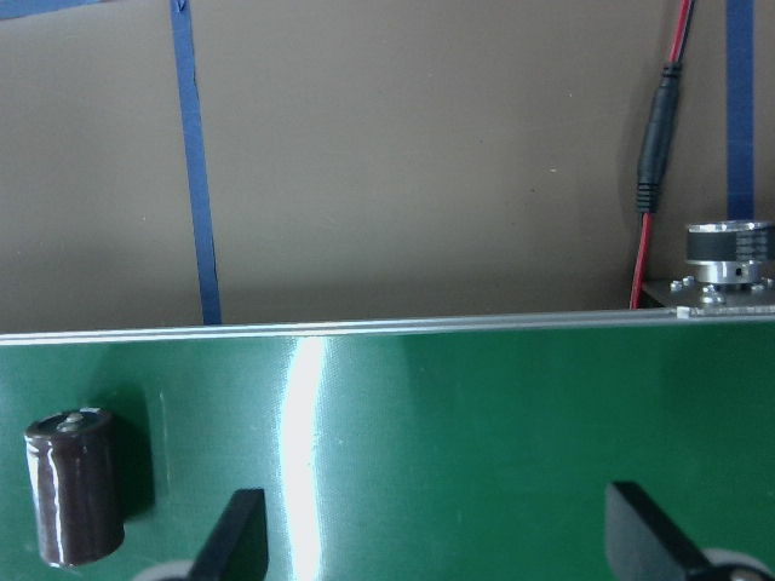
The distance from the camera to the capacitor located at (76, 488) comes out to 21.4 cm.
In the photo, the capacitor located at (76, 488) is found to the left of the gripper.
